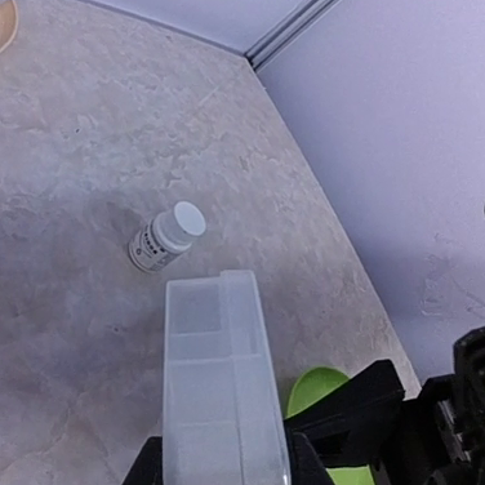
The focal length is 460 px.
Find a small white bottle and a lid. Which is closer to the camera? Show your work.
Small white bottle: at (169, 235), depth ≈ 32.4 cm
Lid: at (226, 467), depth ≈ 7.4 cm
Comparison: 7.4 < 32.4
Answer: lid
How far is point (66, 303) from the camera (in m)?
0.288
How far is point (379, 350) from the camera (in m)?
0.554
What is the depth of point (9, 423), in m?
0.220
